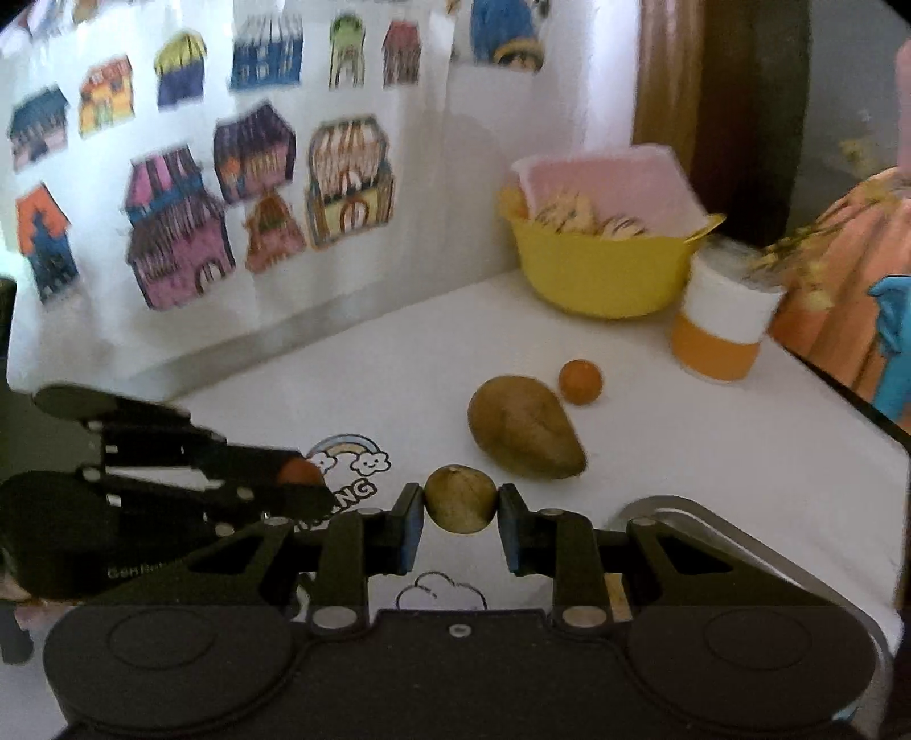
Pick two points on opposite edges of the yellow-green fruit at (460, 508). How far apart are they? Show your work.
Actual size ≈ 2.3 cm
Edges: (460, 465), (460, 533)
Apparent size = 533 − 465 = 68 px
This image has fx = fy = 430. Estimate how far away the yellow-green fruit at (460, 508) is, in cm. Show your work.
Depth = focal length × actual size / apparent size = 430 × 2.3 / 68 = 14.5 cm
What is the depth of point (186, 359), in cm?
28.4
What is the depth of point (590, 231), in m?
0.315
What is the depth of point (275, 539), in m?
0.077
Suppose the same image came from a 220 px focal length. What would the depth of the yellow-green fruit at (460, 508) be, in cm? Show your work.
Depth = focal length × actual size / apparent size = 220 × 2.3 / 68 = 7.4 cm
